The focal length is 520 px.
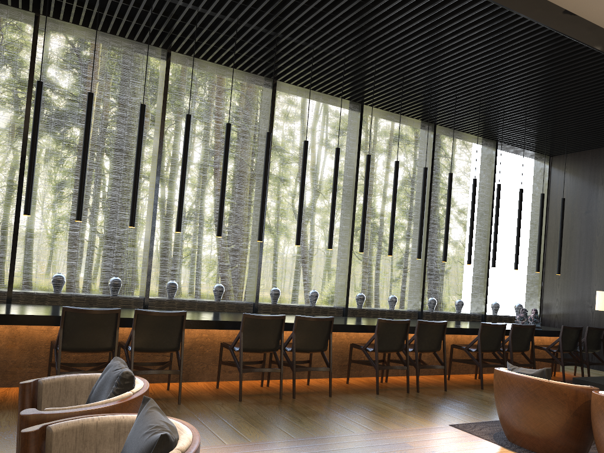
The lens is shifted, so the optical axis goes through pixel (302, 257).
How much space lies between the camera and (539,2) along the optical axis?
519 cm

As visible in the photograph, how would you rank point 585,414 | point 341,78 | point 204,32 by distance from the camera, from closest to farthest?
point 585,414 < point 204,32 < point 341,78

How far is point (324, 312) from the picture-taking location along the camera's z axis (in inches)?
309

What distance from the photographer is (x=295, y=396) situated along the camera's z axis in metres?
5.30

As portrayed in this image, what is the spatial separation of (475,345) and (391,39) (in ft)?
13.3

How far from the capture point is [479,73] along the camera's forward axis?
21.8 feet

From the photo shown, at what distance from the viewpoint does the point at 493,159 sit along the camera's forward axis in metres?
9.50

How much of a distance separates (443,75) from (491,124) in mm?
2175

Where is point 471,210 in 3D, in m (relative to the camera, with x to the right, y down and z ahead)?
(2.47, -0.69, 7.60)

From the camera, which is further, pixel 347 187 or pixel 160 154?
pixel 347 187

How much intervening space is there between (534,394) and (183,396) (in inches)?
120

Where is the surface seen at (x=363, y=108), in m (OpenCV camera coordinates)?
(0.97, -2.35, 8.24)

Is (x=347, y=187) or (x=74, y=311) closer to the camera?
(x=74, y=311)

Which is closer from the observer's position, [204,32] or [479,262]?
[204,32]

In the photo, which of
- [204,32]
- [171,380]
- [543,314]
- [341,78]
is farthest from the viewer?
[543,314]

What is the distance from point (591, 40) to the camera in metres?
5.60

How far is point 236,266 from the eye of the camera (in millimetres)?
7154

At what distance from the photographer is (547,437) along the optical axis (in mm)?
3940

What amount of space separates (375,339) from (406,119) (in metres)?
4.34

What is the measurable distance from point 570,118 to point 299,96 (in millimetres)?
4147

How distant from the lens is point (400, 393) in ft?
19.3

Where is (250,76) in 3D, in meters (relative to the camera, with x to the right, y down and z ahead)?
(-0.71, -2.50, 7.23)

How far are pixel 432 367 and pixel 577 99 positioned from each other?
4278 mm
